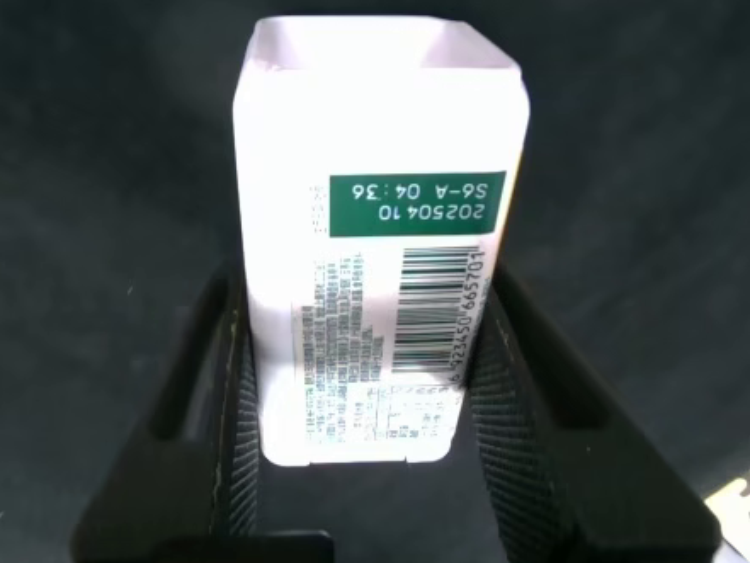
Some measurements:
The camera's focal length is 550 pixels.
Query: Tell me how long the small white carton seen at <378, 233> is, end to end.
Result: 0.087 m
